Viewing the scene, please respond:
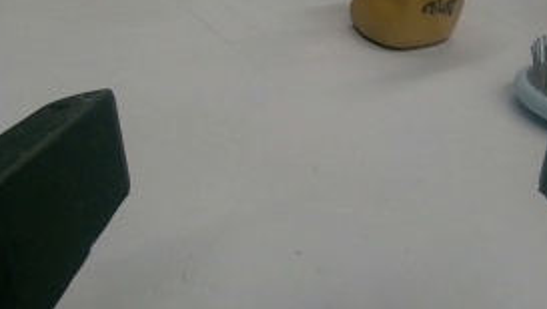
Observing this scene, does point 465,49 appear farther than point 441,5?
Yes

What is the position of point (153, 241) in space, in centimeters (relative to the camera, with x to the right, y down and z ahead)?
(-4.4, 3.2, 16.7)

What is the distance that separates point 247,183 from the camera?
19.3 centimetres

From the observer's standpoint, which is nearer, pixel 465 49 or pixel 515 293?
pixel 515 293

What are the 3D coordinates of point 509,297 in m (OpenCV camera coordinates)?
(0.086, 0.052, 0.153)

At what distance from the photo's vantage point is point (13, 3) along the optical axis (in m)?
0.33

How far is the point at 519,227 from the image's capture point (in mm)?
179

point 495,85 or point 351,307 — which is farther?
point 495,85

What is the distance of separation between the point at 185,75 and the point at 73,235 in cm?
19.5

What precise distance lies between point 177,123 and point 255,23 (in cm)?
13.8

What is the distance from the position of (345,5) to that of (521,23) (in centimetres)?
16.1

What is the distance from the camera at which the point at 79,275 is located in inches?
6.09

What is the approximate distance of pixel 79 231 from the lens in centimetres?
7.8

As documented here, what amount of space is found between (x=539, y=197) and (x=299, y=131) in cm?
12.0

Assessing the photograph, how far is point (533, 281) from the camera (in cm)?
15.9

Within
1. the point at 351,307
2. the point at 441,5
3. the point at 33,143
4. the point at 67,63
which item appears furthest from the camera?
the point at 441,5

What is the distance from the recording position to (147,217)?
0.574ft

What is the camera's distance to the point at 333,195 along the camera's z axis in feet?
0.62

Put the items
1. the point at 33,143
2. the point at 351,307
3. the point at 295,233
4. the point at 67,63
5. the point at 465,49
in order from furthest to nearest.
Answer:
the point at 465,49, the point at 67,63, the point at 295,233, the point at 351,307, the point at 33,143

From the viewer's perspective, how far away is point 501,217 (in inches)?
7.20

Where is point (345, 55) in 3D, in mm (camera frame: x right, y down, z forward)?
(50, -69, 296)

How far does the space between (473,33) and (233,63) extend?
8.16 inches

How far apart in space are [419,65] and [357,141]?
0.11 meters
